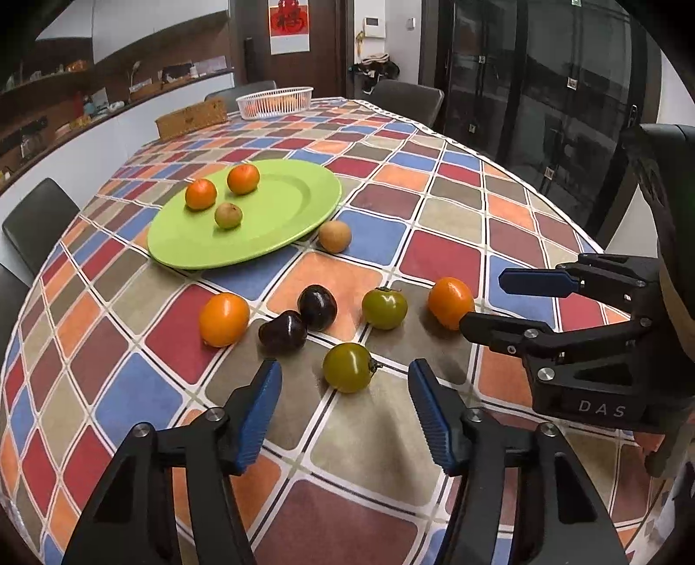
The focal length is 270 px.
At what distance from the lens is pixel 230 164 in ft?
1.225

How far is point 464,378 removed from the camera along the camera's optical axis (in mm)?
144

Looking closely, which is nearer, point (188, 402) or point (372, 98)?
point (188, 402)

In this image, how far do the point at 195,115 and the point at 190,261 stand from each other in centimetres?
79.6

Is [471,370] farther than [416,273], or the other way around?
[416,273]

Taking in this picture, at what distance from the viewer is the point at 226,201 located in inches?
10.92

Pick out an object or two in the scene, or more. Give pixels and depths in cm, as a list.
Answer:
- small brown fruit (228, 215): 22.4 cm
- green plate (278, 217): 24.6 cm
- tan fruit (335, 236): 20.3 cm
- brown box (191, 117): 62.4 cm
- white basket (275, 102): 63.4 cm
- chequered cloth (435, 261): 21.1 cm

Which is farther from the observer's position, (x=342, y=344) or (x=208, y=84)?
(x=208, y=84)

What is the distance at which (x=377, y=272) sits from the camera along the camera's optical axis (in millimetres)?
202

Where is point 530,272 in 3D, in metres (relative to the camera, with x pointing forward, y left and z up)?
(0.141, -0.119, 0.015)

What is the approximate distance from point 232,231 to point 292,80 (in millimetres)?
2276

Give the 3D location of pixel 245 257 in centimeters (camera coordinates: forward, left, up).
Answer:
(18.6, 7.3, 2.8)

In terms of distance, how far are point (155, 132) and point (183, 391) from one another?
1.987 metres

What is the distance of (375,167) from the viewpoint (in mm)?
340

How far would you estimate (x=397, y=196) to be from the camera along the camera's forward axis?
0.929 feet

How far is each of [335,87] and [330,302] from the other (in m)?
2.477

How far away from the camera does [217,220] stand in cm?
22.3

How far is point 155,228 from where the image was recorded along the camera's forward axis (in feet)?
0.745
